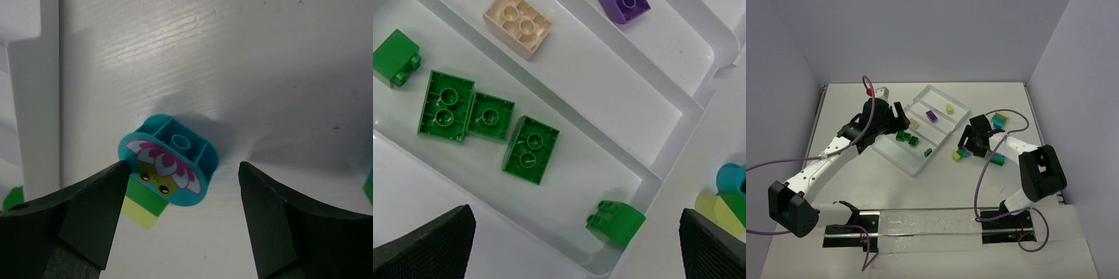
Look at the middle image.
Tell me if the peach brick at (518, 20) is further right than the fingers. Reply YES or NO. NO
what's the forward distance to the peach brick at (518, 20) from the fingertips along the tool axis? It's 22 cm.
